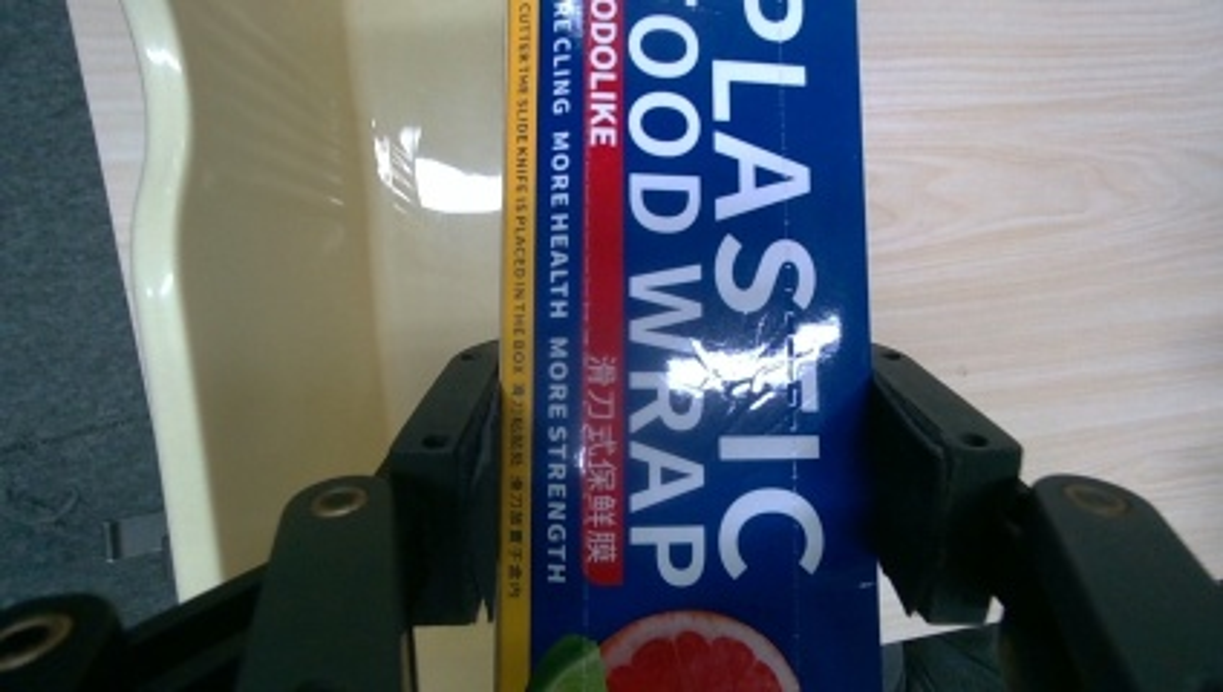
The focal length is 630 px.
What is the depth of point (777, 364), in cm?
9.1
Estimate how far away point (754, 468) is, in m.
0.088
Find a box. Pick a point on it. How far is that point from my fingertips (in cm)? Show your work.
Where the fingertips would meet: pixel (665, 387), depth ≈ 11.4 cm
Box: pixel (690, 572), depth ≈ 8.5 cm
Forward = object depth - fingertip depth = 8.5 - 11.4 = -2.9 cm
Right of the fingertips ≈ 0.1 cm
Down from the fingertips ≈ 2.3 cm
Total distance = √(forward² + right² + down²) = √((-2.9)² + 0.1² + 2.3²) = 3.7 cm
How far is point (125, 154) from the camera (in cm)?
26.7
